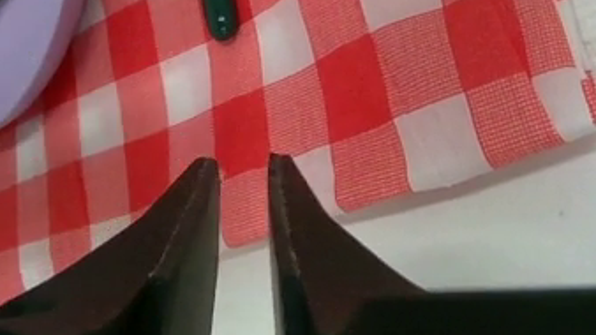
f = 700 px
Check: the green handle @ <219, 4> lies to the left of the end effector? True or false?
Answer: true
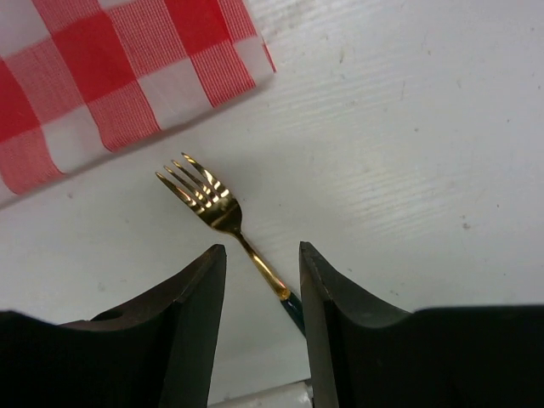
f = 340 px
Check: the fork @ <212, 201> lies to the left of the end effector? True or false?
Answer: true
